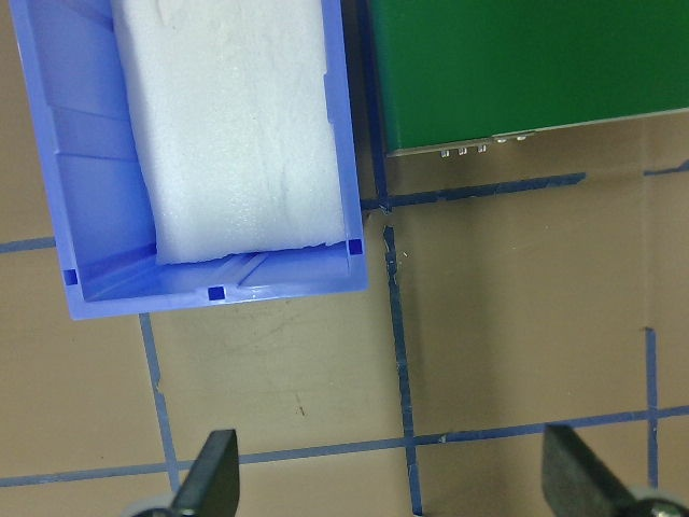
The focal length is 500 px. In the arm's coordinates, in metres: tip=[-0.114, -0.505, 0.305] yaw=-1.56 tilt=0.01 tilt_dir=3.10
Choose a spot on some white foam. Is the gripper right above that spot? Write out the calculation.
White foam: pixel (233, 131)
Spot straight below the gripper: (363, 281)
Gap right in the picture ≈ -0.102 m
Gap up in the picture ≈ 0.133 m
Picture right, in the arm's axes = (cos(yaw), sin(yaw)) = (cos(-1.56), sin(-1.56)) = (0.011, -1.000)
Picture up, in the arm's axes = (-sin(yaw), cos(yaw)) = (1.000, 0.011)
Move = gap right * picture right + gap up * picture up = -0.102 * (0.011, -1.000) + 0.133 * (1.000, 0.011) = (0.132, 0.103) m
New position = tip + move = (-0.114, -0.505) + (0.132, 0.103) = (0.018, -0.402) m
Distance to move = sqrt(0.132^2 + 0.103^2) = 0.167 m
Lined up (within 0.02 m)? 0.167 >= 0.02, so no
